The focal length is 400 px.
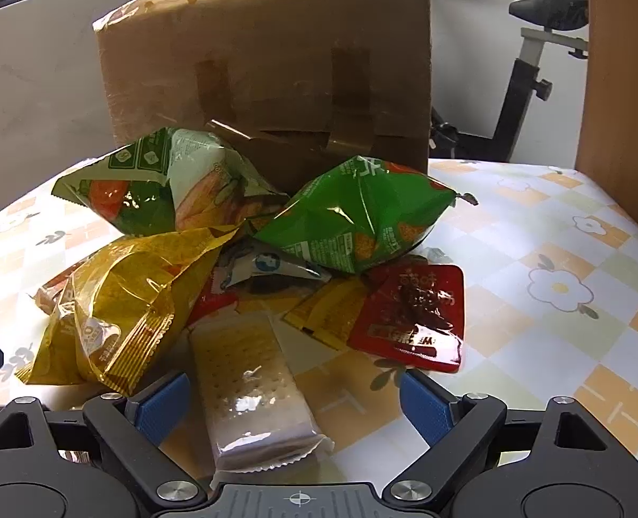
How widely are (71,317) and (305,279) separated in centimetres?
16.2

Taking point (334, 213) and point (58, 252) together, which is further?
point (58, 252)

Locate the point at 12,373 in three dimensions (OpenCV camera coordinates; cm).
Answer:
(-22.3, 8.0, 21.6)

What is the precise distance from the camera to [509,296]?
26.8 cm

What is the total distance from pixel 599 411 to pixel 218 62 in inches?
14.35

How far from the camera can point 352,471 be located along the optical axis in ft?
0.549

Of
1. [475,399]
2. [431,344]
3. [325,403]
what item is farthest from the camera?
[431,344]

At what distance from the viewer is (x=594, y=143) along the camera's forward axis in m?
0.500

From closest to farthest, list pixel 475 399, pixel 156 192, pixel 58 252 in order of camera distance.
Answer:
1. pixel 475 399
2. pixel 156 192
3. pixel 58 252

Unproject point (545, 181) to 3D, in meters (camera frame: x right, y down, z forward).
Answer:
(0.306, -0.108, 0.465)

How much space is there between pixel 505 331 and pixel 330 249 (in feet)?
0.423

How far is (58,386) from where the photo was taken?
20.9 cm

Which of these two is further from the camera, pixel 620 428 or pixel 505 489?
pixel 620 428

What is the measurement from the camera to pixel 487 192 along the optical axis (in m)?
0.426

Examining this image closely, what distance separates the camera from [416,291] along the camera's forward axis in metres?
0.263

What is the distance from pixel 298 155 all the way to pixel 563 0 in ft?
2.489

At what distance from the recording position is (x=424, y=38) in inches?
10.20

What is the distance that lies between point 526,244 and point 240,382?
0.909ft

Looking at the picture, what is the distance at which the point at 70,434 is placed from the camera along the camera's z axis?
0.072 meters

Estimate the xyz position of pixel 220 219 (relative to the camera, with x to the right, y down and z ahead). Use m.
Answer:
(-0.062, -0.025, 0.245)

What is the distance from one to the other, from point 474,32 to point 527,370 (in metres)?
1.285

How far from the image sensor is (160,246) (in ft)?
0.689

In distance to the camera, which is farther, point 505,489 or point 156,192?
point 156,192
